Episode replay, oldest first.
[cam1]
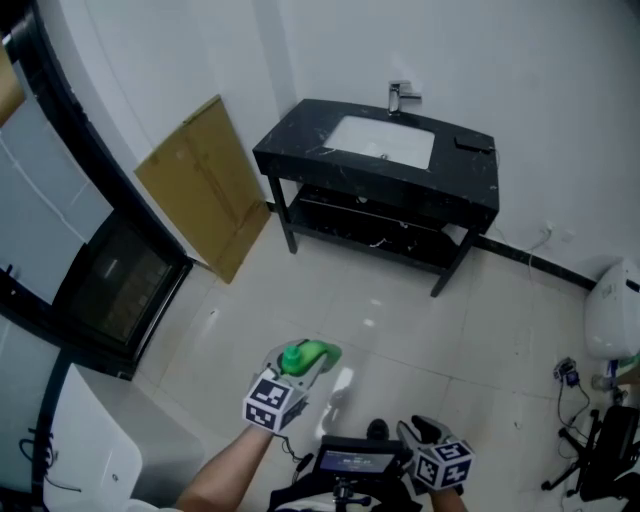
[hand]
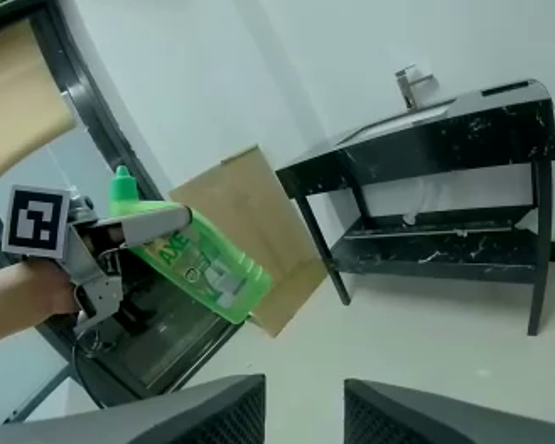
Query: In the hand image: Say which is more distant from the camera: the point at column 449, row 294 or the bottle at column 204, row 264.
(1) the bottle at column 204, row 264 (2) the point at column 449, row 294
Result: 2
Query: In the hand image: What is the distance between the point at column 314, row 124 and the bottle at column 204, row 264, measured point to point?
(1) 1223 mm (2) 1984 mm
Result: 1
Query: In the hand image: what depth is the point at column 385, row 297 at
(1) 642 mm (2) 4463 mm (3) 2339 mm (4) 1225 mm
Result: 4
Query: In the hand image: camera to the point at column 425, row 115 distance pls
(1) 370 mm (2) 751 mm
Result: 2
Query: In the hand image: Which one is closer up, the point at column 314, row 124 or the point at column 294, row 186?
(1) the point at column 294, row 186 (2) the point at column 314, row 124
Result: 1
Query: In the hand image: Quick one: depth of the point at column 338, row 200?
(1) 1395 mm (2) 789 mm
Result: 1
